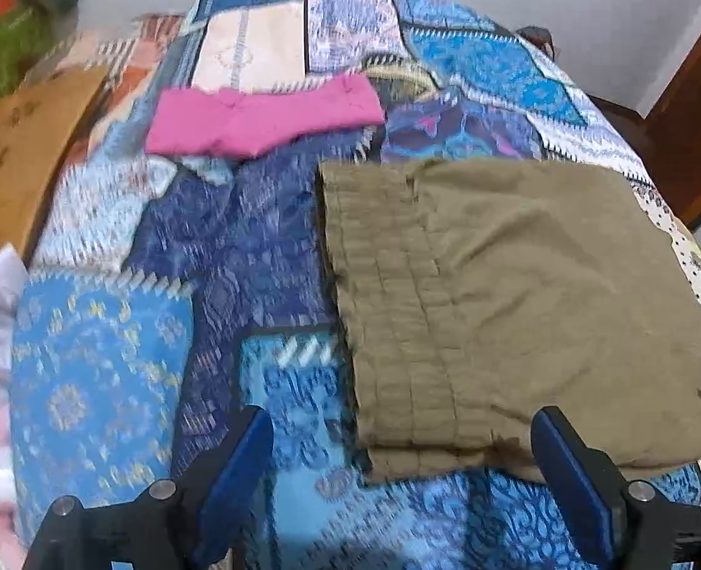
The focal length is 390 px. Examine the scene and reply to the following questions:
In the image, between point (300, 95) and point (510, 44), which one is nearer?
point (300, 95)

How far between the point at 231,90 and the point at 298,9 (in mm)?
229

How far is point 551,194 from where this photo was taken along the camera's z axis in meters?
0.293

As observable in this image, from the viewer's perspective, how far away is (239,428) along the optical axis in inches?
3.70

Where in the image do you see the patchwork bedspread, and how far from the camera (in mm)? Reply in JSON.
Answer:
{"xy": [104, 381], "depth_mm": 206}

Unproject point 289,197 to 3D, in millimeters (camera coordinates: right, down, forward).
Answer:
(-42, -60, 259)

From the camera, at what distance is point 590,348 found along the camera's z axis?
0.178m

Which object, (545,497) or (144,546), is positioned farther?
(545,497)

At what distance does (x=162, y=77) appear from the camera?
0.467 m

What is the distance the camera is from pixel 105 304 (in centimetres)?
23.8

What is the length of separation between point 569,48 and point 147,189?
2.006 meters

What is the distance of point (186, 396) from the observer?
0.610ft

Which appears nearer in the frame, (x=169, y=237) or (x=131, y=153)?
(x=169, y=237)

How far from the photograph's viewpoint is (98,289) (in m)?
0.241

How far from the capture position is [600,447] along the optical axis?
0.140m

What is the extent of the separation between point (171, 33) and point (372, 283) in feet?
2.922

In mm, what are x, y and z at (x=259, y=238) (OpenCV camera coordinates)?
(-57, -29, 235)

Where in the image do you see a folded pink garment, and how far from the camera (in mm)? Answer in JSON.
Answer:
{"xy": [261, 115], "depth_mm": 402}

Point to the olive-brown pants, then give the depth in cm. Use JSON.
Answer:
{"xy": [514, 306], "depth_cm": 18.7}

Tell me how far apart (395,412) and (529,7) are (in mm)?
1856
